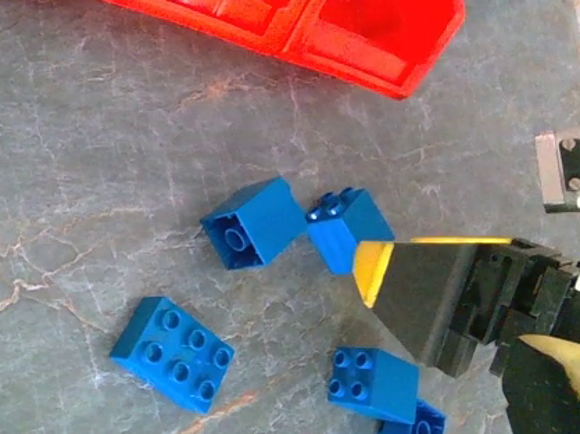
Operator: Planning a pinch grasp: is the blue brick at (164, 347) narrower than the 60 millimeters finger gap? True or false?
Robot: True
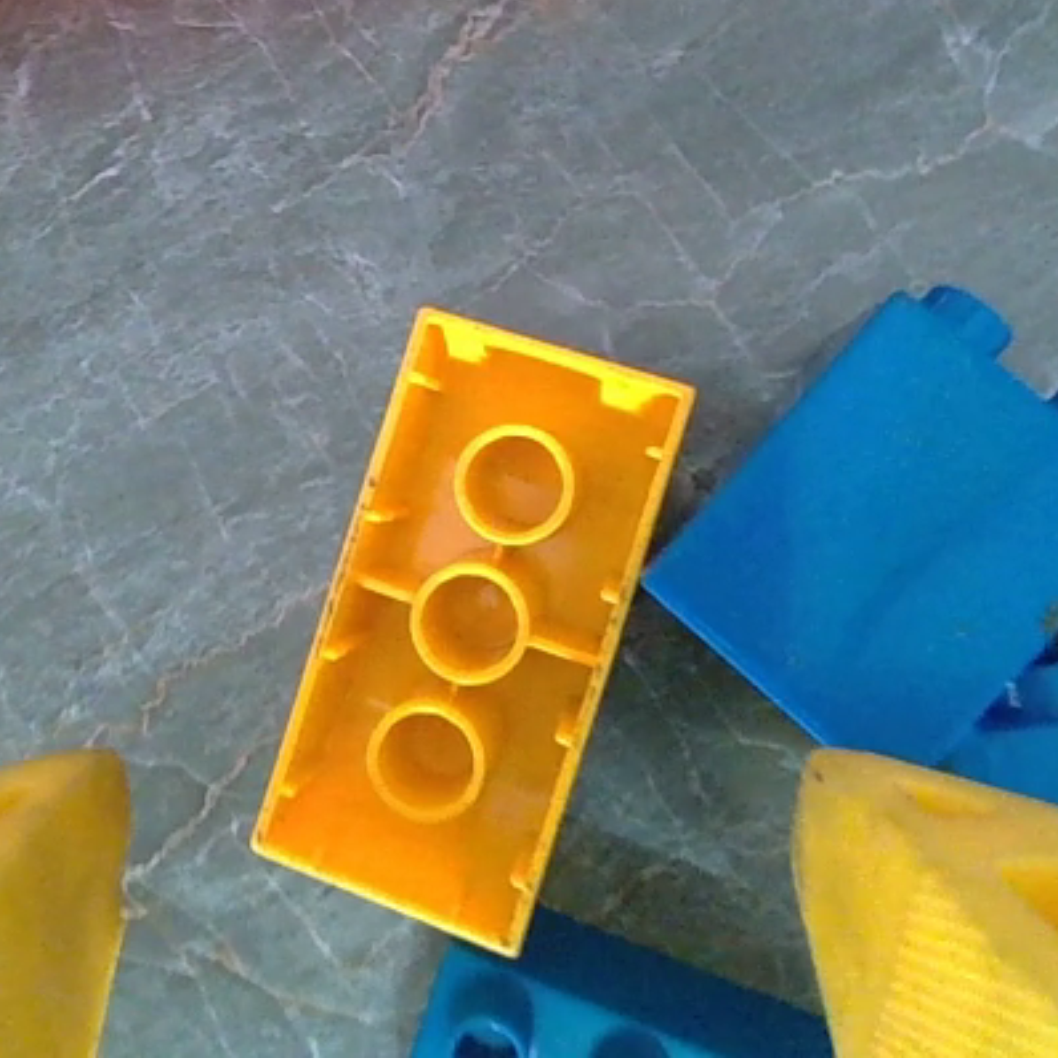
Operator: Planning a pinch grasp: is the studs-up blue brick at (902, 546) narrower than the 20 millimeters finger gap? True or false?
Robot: False
